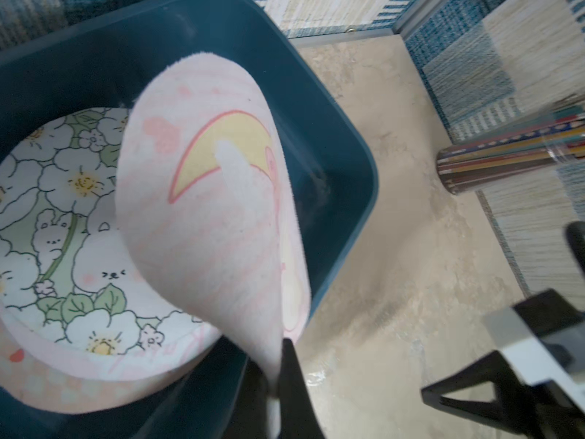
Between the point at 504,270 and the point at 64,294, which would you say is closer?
the point at 64,294

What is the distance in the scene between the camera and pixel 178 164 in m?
0.083

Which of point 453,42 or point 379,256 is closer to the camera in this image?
point 379,256

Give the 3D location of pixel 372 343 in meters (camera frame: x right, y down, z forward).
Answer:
(0.094, 0.139, 0.300)

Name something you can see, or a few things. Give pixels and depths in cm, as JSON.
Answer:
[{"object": "floral bunny coaster", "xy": [67, 235], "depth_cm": 15.7}, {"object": "teal storage box", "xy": [340, 126], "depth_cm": 25.6}, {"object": "yellow moon", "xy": [202, 152], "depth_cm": 8.6}]

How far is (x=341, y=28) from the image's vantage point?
403 millimetres

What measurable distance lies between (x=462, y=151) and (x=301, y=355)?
387mm

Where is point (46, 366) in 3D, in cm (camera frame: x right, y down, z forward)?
(-15.3, 8.6, 14.9)

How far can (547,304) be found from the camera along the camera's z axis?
166 millimetres

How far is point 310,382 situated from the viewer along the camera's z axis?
0.253m

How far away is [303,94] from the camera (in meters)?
0.258

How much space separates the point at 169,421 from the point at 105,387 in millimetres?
55

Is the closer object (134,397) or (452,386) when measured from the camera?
(134,397)

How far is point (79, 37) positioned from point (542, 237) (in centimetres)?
68.9

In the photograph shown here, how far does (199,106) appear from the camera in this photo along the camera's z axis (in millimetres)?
89

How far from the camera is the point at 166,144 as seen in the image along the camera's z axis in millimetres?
83

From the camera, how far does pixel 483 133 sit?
0.393m

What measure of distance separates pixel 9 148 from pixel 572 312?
14.95 inches
